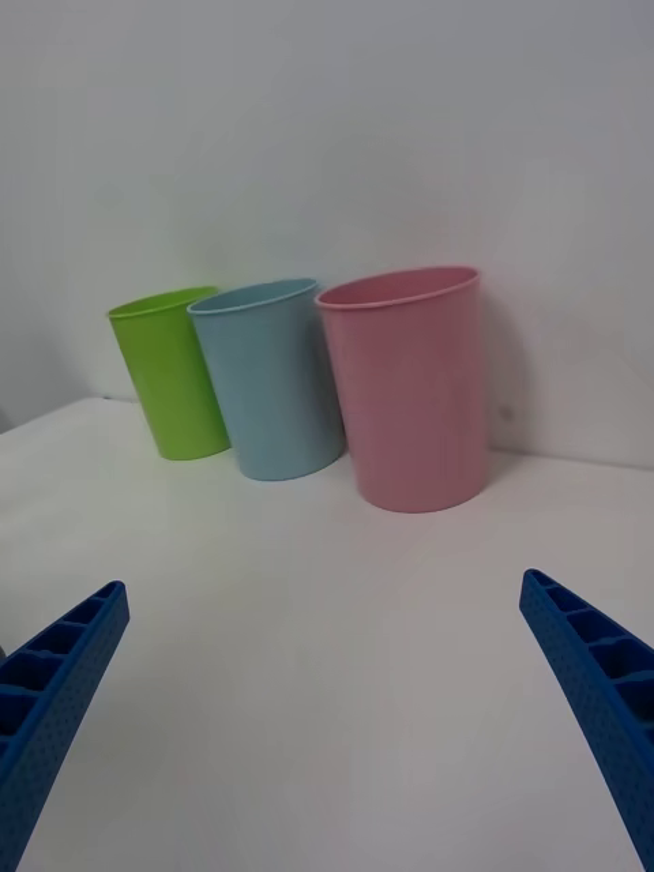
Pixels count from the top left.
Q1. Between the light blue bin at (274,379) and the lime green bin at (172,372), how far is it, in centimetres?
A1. 19.0 cm

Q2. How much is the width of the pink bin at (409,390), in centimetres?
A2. 15.0 cm

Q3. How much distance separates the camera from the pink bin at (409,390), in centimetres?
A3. 50.4 cm

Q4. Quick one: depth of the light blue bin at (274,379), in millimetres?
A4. 624 mm

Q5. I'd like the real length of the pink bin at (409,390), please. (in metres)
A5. 0.267 m

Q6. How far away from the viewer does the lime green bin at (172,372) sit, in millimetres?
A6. 737 mm

